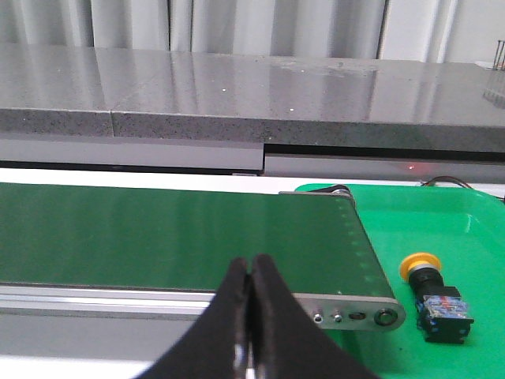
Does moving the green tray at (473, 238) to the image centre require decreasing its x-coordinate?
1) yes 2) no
1
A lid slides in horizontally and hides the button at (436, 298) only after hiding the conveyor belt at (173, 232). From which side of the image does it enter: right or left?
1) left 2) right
1
